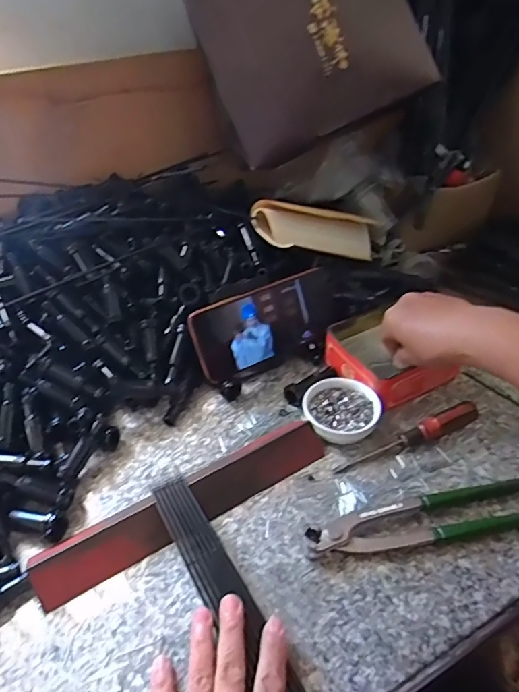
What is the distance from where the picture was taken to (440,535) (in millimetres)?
388

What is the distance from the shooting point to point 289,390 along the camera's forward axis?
1.664ft

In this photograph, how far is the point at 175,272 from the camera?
56.5cm

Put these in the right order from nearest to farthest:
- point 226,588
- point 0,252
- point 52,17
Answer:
point 226,588, point 0,252, point 52,17

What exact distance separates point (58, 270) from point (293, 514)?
376 millimetres

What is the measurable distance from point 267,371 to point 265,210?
0.205 metres

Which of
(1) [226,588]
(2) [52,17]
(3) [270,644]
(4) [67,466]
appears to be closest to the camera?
(3) [270,644]

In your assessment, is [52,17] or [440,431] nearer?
[440,431]

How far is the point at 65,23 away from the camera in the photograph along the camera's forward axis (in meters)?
0.617

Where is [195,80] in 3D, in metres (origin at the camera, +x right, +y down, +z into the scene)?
(-0.080, -0.329, 0.606)

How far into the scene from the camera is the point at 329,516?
0.414 meters

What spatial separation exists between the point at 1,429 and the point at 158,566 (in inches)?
7.74

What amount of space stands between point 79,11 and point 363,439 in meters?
0.628

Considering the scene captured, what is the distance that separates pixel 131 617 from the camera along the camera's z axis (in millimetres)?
354

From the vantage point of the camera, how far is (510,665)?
78.7cm

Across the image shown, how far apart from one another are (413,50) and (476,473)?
525 millimetres

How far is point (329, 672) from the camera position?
325 millimetres

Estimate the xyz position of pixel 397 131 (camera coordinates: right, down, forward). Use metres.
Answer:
(0.207, -0.323, 0.738)

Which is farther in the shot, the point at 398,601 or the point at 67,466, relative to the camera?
the point at 67,466

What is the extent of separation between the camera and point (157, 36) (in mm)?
663

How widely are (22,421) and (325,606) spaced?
1.037 feet

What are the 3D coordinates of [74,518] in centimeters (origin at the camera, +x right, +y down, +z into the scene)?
(-16.1, 15.0, 42.0)

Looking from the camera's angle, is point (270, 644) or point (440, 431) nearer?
point (270, 644)
